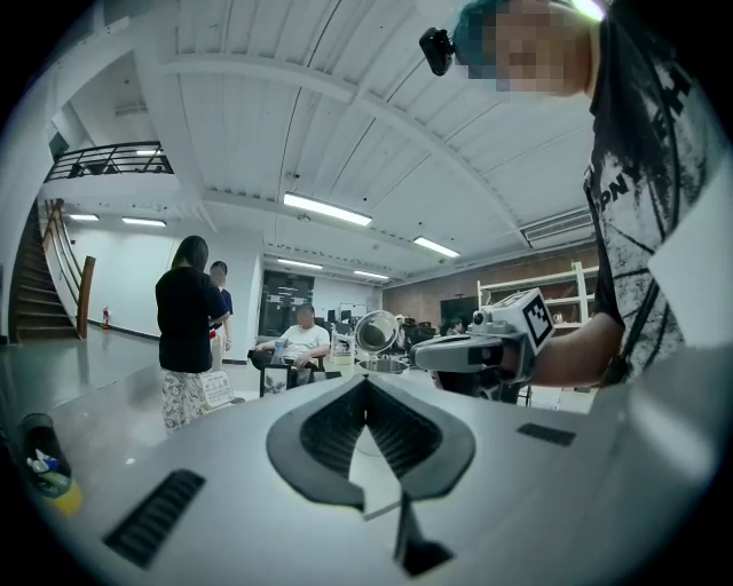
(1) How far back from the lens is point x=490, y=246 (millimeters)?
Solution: About 3400 millimeters
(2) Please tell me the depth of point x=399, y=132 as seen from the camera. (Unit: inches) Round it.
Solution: About 53 inches
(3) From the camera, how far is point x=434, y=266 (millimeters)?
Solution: About 4584 millimeters
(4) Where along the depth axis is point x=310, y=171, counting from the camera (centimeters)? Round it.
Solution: About 188 centimeters
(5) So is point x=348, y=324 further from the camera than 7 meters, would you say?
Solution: No
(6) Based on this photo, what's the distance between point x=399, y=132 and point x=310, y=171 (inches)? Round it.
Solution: About 46 inches
